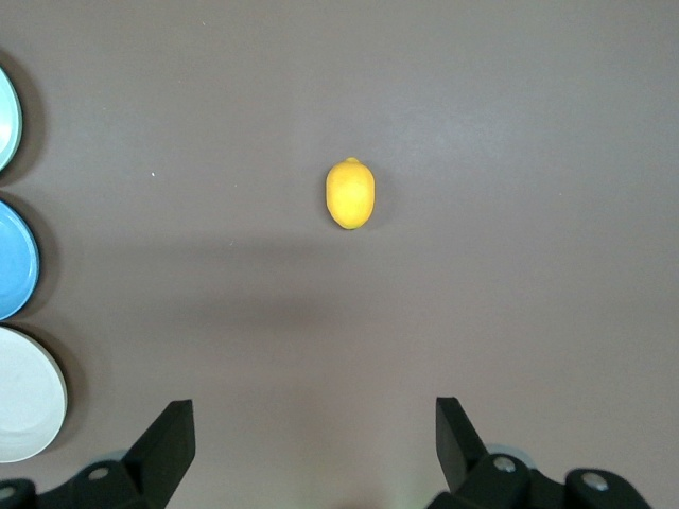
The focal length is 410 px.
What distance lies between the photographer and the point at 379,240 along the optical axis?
57.4cm

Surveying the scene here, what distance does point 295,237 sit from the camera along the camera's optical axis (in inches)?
22.79

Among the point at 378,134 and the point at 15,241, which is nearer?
the point at 378,134

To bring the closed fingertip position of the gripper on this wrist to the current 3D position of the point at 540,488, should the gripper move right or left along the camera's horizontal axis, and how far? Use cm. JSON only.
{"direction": "right", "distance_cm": 6.0}

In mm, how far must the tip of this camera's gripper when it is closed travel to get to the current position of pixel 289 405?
498

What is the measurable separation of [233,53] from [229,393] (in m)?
0.49

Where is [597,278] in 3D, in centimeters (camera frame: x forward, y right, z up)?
(56.7, 35.6, -3.1)

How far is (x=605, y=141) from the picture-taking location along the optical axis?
533 millimetres

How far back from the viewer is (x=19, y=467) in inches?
26.46

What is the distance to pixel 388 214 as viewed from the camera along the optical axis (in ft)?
1.86

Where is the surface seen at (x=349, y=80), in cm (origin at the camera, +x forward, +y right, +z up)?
(53.7, 1.0, 23.1)

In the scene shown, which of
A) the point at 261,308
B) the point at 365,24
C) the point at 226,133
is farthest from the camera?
the point at 261,308

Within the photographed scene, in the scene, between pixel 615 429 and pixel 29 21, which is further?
pixel 615 429

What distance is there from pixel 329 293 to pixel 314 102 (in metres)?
0.26

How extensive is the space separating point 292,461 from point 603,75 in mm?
702

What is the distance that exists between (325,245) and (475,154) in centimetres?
23.8

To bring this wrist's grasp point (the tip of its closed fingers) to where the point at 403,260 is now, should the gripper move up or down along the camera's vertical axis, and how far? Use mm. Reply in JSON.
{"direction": "up", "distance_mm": 54}

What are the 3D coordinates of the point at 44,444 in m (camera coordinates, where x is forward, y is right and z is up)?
(0.634, -0.465, -0.294)

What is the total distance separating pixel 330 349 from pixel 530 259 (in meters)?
0.31

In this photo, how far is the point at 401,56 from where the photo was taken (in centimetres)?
52.8

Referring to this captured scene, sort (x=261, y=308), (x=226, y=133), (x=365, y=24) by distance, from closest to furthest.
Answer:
(x=365, y=24) < (x=226, y=133) < (x=261, y=308)

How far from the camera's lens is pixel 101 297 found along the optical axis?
0.61m

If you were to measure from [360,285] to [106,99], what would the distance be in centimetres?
43.4

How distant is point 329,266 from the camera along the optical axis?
58.4cm

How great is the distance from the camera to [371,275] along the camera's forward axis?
1.914 feet

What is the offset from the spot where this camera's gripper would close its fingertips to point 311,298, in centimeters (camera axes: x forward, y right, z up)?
(43.0, -3.4, -0.1)
